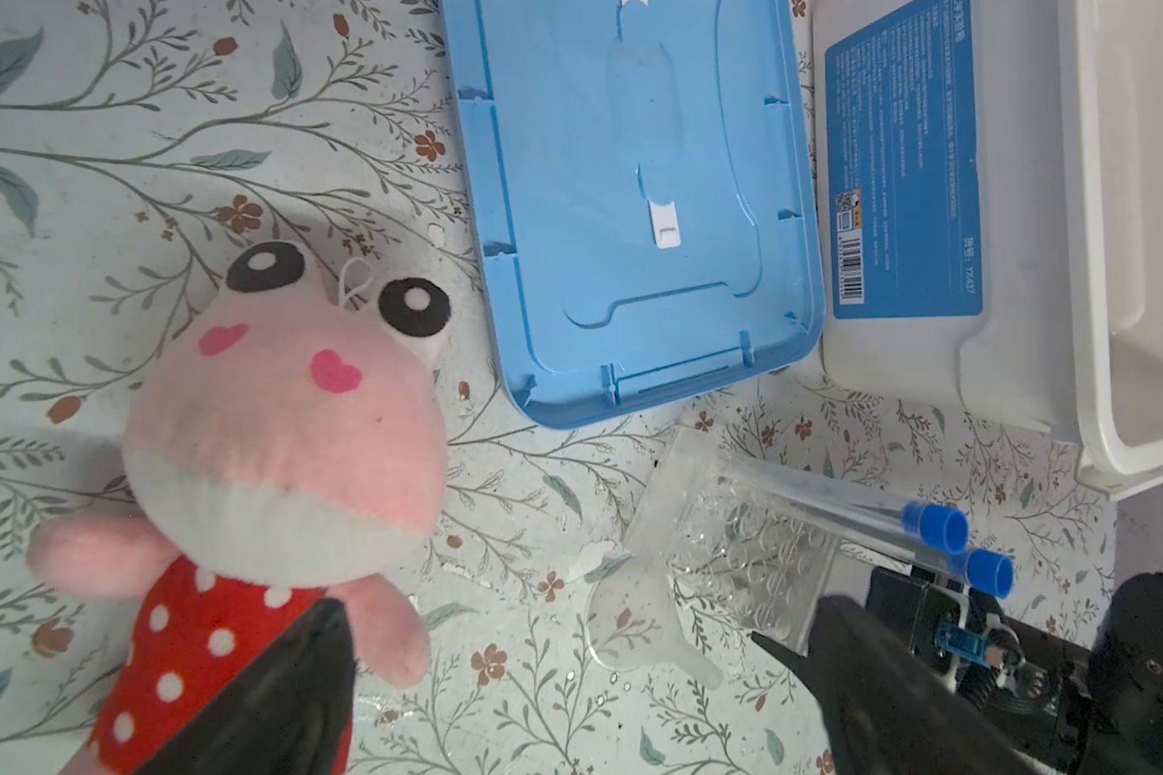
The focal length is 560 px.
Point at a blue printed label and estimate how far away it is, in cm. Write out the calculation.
Location: (902, 116)
Edge pixels: (897, 10), (908, 316)
Span in the image = √((908 - 897)² + (316 - 10)²) = 306 px
True span ≈ 18.1 cm
Distance = focal length × true span / span in the image = 560 × 18.1 / 306 = 33.1 cm
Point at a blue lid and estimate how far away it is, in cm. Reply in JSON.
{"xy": [623, 60], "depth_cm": 33.5}
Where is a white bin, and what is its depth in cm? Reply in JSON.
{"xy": [1086, 5], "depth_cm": 26.0}
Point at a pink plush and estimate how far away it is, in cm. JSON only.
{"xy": [283, 433], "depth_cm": 17.5}
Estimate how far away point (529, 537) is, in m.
0.303
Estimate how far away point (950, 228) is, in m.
0.325
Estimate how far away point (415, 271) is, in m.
0.280
